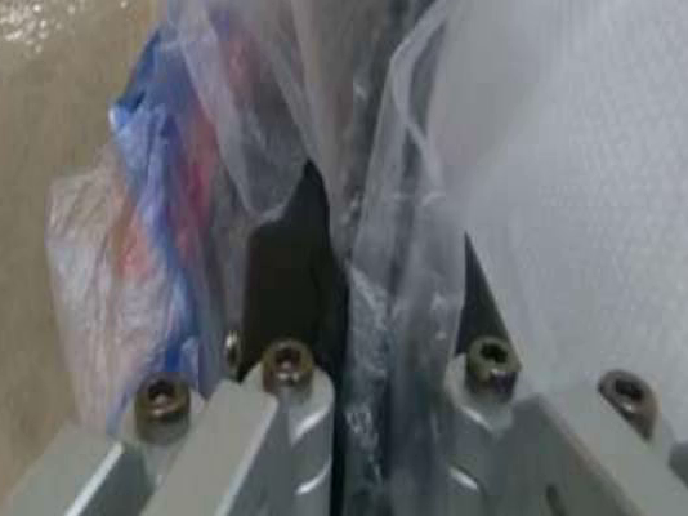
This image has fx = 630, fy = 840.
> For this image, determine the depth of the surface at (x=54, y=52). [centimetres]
Its depth is about 44.0 cm.
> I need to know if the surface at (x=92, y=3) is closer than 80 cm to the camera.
Yes
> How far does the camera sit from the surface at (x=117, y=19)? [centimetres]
Around 46.4 cm.
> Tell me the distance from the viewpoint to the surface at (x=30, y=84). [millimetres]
Close to 431 mm.
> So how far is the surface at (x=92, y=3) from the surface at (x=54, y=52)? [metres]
They're about 0.041 m apart.
